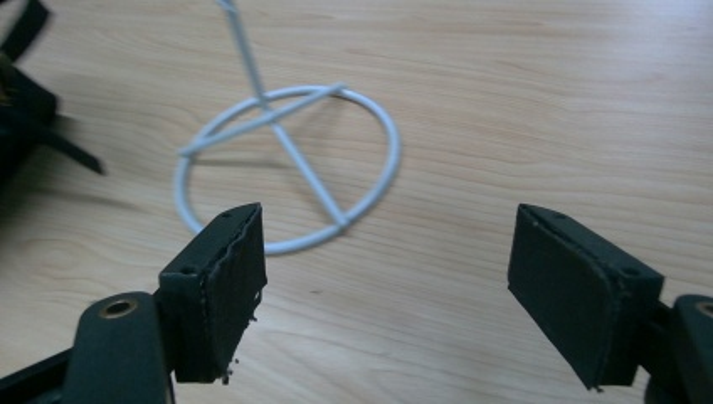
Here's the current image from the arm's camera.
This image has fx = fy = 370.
The distance between the lens and the point at column 320, row 265 is 0.17 m.
The point at column 530, row 290 appears at a camera distance of 0.09 m.
The point at column 629, row 293 has a depth from the camera of 0.06 m.
Given the point at column 416, row 162 and the point at column 431, row 49, the farther one from the lens is the point at column 431, row 49.
The camera depth at the point at column 106, row 91 is 0.31 m.
